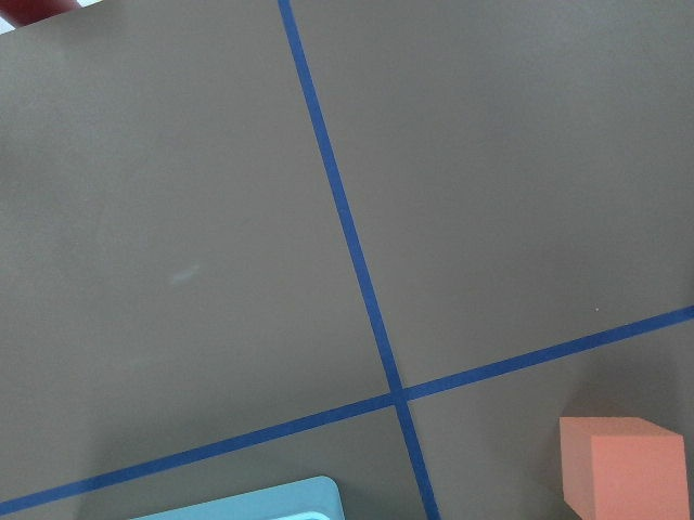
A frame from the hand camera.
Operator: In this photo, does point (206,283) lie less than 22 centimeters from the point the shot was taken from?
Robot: no
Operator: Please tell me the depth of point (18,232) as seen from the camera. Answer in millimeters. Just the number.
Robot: 430
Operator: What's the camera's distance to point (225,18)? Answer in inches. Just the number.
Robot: 17.2
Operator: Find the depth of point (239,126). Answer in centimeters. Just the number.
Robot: 42.8
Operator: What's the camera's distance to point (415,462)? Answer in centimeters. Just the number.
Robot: 39.5
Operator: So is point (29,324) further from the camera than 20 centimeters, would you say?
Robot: yes
